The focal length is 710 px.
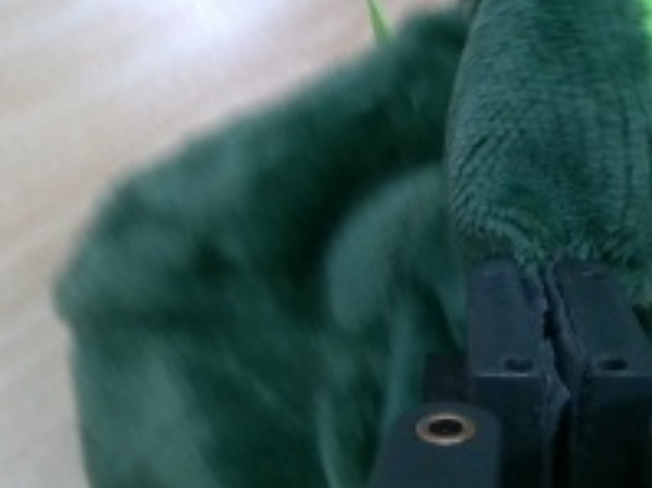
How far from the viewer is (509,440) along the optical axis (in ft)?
0.249

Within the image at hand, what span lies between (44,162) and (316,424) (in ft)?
0.455

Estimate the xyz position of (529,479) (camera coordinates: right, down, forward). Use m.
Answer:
(0.022, 0.026, 0.075)

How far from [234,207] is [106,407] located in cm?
4.6

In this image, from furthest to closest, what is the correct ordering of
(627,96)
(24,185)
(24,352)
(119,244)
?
(24,185) → (24,352) → (119,244) → (627,96)

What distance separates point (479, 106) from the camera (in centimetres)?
11.9

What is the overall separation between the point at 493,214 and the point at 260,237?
56 mm

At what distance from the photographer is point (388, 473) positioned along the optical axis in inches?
2.53

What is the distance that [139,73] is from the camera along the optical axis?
251 millimetres

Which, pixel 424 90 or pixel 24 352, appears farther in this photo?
pixel 24 352

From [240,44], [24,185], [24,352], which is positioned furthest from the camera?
[240,44]

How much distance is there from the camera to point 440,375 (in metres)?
0.090

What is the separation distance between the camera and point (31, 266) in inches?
8.34

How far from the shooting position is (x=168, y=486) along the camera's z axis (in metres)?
0.125

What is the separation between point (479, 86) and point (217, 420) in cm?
7.6

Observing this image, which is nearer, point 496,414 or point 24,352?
point 496,414

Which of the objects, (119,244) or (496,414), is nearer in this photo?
(496,414)

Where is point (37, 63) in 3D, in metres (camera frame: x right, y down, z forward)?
(-0.091, -0.058, 0.254)

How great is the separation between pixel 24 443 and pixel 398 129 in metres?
0.117

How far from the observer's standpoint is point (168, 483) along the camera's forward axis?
12.6cm

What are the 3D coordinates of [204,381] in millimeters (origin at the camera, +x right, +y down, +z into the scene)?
(-23, 27, 144)

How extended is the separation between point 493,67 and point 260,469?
80mm

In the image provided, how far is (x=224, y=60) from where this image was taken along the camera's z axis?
0.836ft
